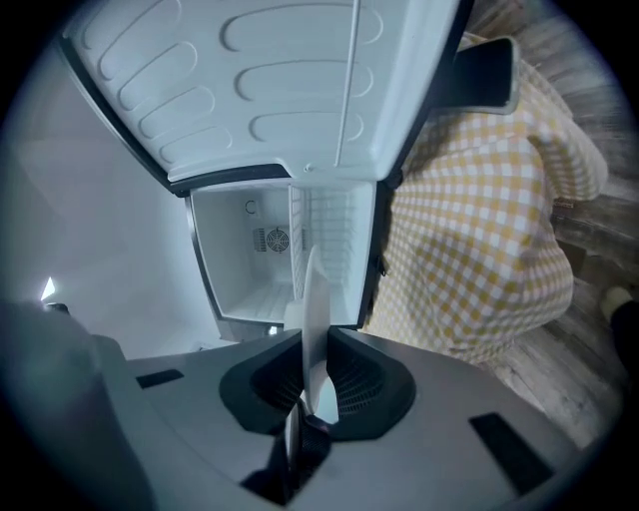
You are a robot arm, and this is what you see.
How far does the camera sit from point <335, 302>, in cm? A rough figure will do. Roughly 49cm.
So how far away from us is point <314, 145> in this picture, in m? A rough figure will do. Roughly 0.18m.
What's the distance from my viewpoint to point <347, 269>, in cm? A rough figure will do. Roughly 51cm.
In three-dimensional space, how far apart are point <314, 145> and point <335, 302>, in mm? Roughly 443mm.
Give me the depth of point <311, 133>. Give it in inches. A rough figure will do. Roughly 7in.
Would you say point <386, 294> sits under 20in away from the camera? Yes.
